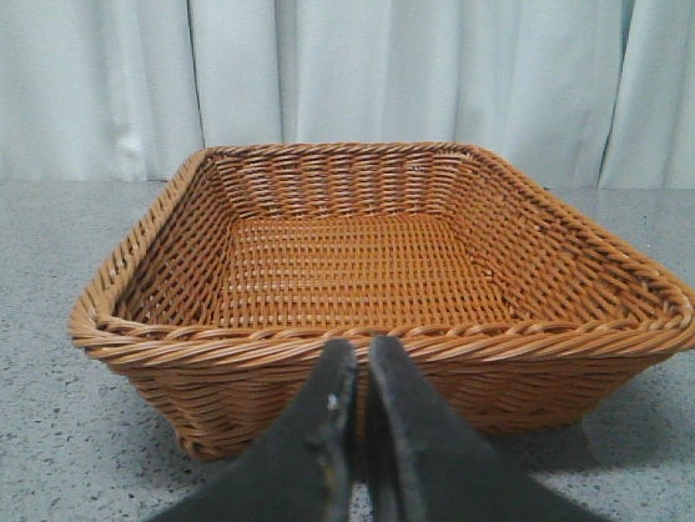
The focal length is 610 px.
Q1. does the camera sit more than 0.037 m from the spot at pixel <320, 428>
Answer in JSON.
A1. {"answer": true}

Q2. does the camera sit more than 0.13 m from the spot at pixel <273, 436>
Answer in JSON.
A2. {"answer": false}

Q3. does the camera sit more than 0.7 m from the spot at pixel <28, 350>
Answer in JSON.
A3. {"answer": false}

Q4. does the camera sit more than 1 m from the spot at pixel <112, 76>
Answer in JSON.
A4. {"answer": false}

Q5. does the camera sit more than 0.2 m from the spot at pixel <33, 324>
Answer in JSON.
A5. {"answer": true}

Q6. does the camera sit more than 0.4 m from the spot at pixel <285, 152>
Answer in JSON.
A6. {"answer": true}

